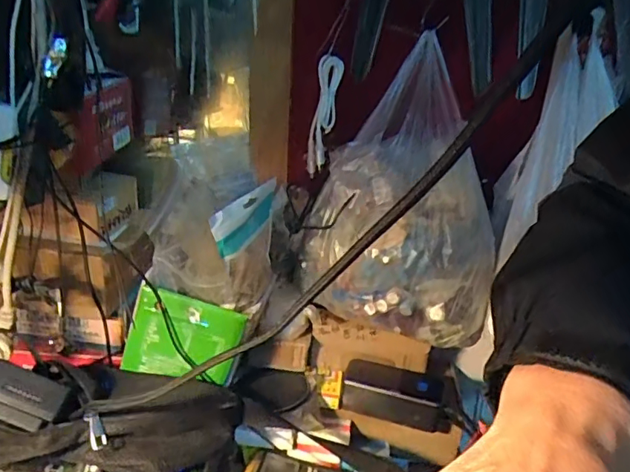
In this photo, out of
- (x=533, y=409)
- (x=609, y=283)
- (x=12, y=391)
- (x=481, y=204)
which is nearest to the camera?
(x=533, y=409)

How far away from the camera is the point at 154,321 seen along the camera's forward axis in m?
0.584

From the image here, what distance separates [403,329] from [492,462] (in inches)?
14.60

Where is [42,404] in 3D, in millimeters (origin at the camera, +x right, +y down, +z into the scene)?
(-261, 161, 497)

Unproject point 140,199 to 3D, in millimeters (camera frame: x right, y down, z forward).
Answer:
(-260, -55, 771)

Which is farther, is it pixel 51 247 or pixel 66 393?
pixel 51 247

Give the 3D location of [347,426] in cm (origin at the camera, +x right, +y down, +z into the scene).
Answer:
(4.3, 25.2, 68.6)

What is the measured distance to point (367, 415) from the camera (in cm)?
69.1

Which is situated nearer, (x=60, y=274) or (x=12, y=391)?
(x=12, y=391)

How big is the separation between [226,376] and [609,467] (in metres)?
0.485

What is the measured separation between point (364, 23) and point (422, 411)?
46.5 cm

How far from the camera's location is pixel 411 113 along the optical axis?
1.934 feet

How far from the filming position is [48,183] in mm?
523

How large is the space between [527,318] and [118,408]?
16.38 inches

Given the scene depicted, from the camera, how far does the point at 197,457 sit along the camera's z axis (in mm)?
552

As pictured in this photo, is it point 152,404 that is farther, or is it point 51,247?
point 51,247

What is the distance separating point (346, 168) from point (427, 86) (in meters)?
0.132

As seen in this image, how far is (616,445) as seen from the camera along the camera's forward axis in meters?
0.210

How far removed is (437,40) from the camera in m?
0.595

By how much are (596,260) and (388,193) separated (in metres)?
0.301

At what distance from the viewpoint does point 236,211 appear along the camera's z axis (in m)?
0.540

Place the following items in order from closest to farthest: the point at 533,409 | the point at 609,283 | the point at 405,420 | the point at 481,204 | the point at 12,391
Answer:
the point at 533,409, the point at 609,283, the point at 12,391, the point at 481,204, the point at 405,420

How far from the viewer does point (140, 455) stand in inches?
20.97
